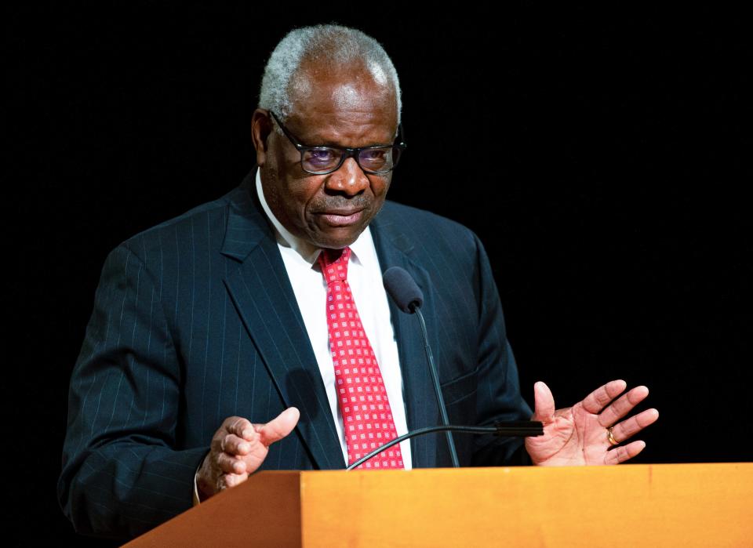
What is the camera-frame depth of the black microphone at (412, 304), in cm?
622.8
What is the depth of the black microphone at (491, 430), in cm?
603.2
